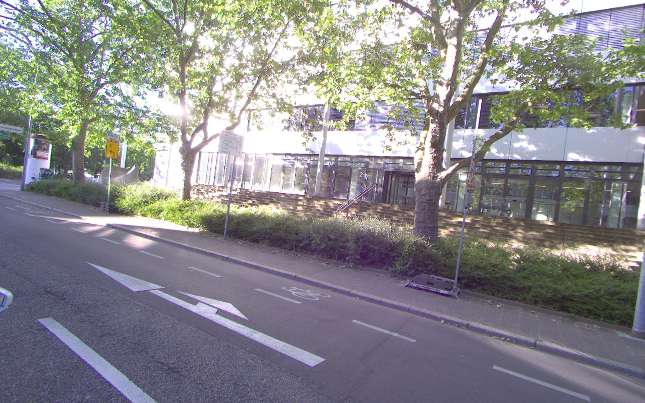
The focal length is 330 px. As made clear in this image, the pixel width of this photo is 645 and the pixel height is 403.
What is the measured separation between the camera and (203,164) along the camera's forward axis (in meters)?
33.4

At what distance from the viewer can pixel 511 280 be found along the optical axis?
738cm

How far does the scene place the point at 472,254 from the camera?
818cm

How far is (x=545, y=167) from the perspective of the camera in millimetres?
21753

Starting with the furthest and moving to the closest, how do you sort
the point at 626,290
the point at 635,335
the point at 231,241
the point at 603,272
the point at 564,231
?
the point at 564,231, the point at 231,241, the point at 603,272, the point at 626,290, the point at 635,335

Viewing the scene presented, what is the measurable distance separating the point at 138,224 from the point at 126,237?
260 cm

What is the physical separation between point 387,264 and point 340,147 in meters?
16.8

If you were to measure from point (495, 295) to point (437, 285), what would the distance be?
1.31 metres

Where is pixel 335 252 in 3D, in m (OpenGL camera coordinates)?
(0.33, -1.13, -9.29)

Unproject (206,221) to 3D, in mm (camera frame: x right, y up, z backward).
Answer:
(-4358, -391, -12261)

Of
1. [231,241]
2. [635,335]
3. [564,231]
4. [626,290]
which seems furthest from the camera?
[564,231]

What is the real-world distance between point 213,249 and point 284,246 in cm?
213

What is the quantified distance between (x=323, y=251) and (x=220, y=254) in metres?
2.83

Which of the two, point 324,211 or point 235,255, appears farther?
point 324,211

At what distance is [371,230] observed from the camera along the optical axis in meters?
8.95

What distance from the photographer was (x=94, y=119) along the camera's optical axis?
1989 cm

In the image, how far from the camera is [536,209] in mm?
19949

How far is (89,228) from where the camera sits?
10.7 meters

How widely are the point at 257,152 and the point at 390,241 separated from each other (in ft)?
72.4

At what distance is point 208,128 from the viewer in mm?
15574

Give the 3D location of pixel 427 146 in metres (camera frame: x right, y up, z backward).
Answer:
(2.72, 1.62, -8.71)

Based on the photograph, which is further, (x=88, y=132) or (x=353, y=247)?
(x=88, y=132)

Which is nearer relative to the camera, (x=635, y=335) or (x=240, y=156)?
(x=635, y=335)
